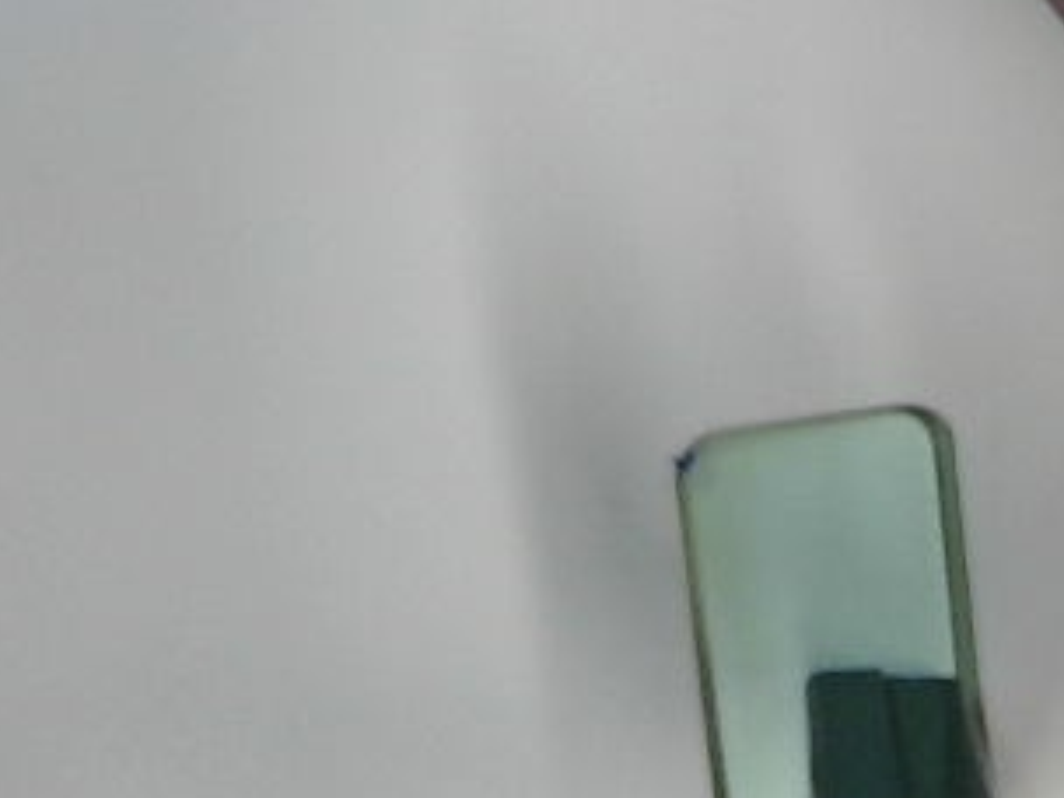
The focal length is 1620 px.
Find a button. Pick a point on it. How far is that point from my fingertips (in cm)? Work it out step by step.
Where the fingertips would meet: at (886, 790), depth ≈ 16.0 cm
Button: at (820, 558), depth ≈ 14.9 cm
Forward = object depth − fingertip depth = 14.9 − 16.0 = -1.1 cm
Right of the fingertips ≈ -0.7 cm
Down from the fingertips ≈ -2.5 cm
Total distance = √(forward² + right² + down²) = √((-1.1)² + (-0.7)² + (-2.5)²) = 2.8 cm
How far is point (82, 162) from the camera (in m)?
0.145
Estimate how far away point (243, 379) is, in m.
0.147
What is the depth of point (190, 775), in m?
0.151
